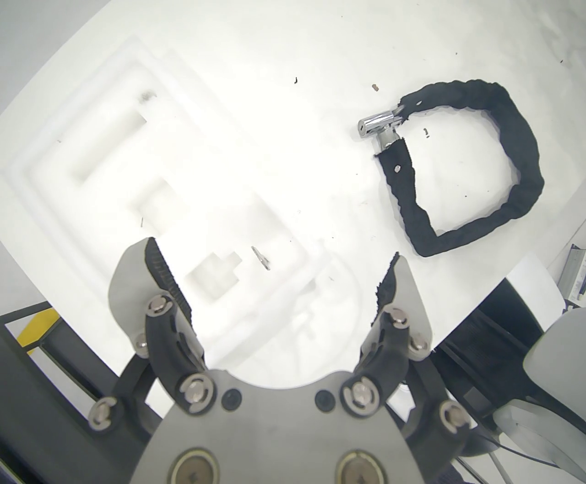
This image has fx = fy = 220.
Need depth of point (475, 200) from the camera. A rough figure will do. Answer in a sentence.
The distance between the lens and point (475, 200) is 0.26 m.
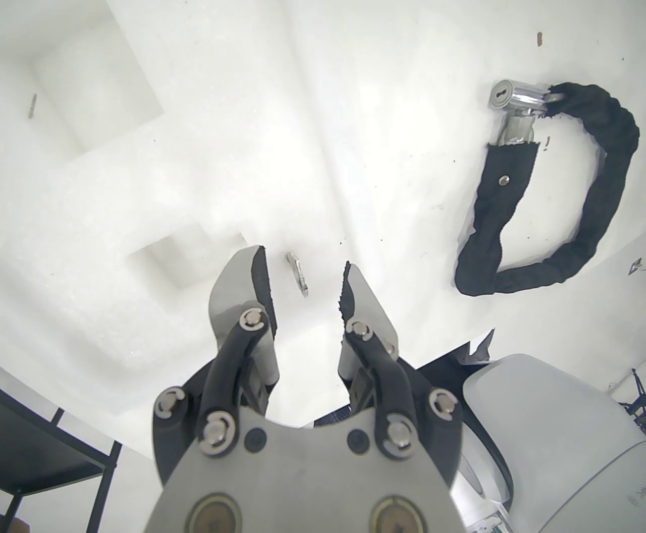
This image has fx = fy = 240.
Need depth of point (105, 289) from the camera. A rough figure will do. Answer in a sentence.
The distance between the lens and point (105, 289) is 0.12 m.
